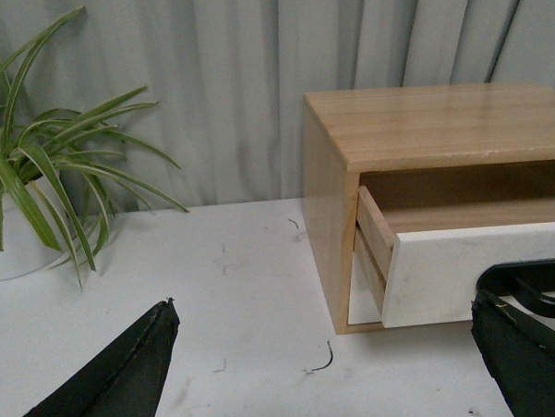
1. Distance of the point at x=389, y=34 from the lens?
approximately 21.6 in
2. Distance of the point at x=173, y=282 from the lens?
approximately 19.8 in
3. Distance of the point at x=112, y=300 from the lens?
approximately 18.7 in
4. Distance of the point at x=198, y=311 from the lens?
approximately 17.9 in
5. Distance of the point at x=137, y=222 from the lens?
approximately 25.3 in
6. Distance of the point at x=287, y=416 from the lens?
approximately 13.1 in
